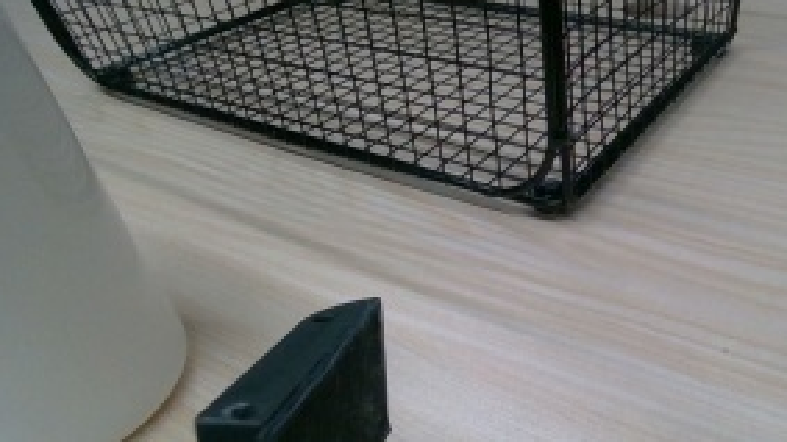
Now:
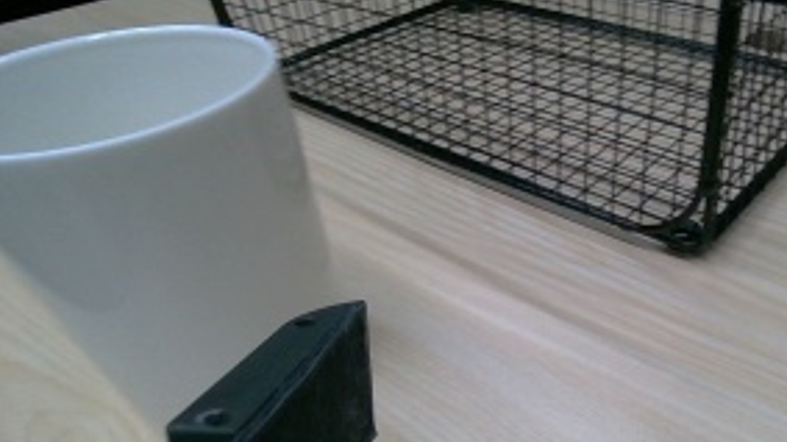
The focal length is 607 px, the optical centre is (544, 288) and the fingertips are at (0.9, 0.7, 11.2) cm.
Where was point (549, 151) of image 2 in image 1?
[410, 126]
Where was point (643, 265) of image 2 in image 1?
[509, 230]
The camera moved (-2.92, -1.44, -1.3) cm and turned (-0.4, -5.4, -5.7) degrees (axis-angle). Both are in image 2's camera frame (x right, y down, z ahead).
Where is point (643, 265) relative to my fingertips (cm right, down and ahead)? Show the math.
In image 1: (509, 230)
Lens distortion: small
Corrected for the turn = (509, 230) rotated by (0.4, 5.4, 5.7) degrees = (572, 225)
Parallax in x = 572 − 643 = -71 px
Pixels from centre = 572 − 544 = 28 px
Depth = (focal length × move right − pixels from centre × move ahead) ÷ parallax = (607 × (-2.92) − 28 × (-1.3)) ÷ (-71) = (-1772.44 − (-36.4)) ÷ (-71) = -1736.04 ÷ (-71) = 24.5 cm
Right of the camera = (x − centre x) × depth ÷ focal length = (643 − 544) × 24.5 ÷ 607 = 4.0 cm
Down from the camera = (y − centre y) × depth ÷ focal length = (265 − 288) × 24.5 ÷ 607 = -0.9 cm
From the fingertips = (right, down, depth) − fingertips = (4.0, -0.9, 24.5) − (0.9, 0.7, 11.2) = (3.1, -1.6, 13.3) cm
Between the fingers? no
